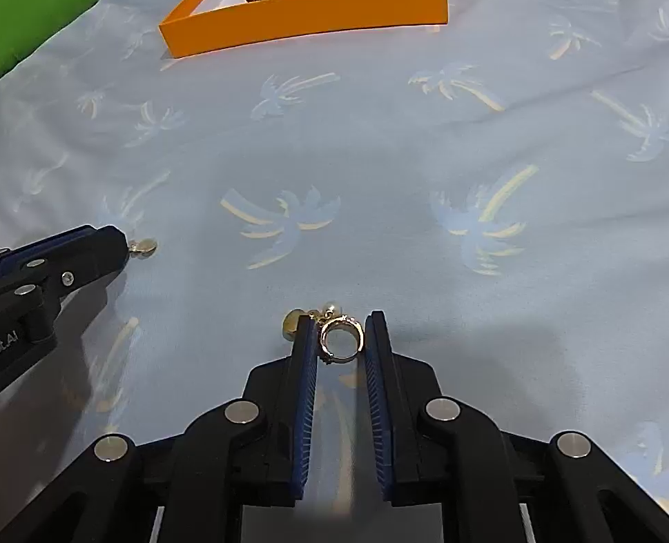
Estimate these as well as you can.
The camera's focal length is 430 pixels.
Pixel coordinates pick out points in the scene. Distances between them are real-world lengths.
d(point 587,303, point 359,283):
7.6 centimeters
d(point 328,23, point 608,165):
19.5 centimeters
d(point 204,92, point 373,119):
11.8 centimeters
